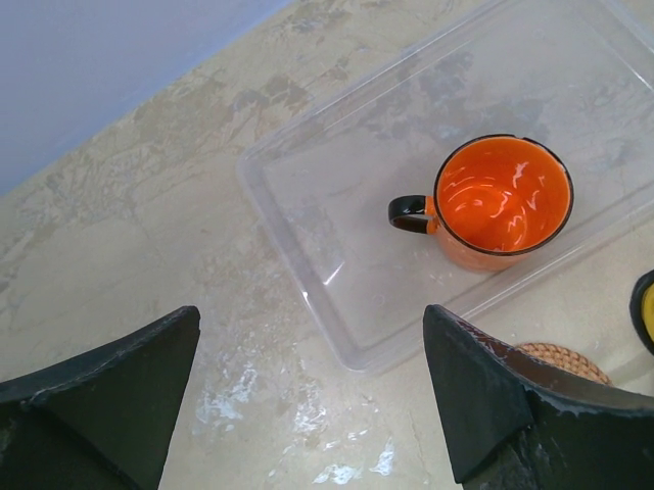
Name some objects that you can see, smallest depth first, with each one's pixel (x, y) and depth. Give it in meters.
1. orange mug: [496, 200], 0.337 m
2. clear plastic tray: [575, 78], 0.367 m

